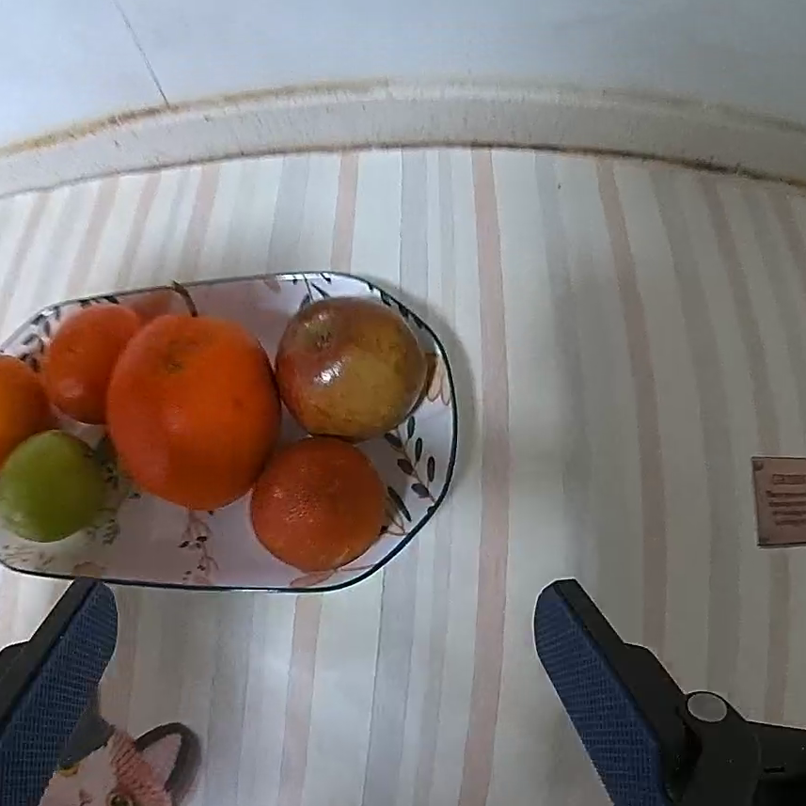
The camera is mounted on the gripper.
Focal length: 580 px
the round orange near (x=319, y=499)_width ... 54 mm
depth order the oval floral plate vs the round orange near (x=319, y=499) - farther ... The oval floral plate
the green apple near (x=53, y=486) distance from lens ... 251 mm
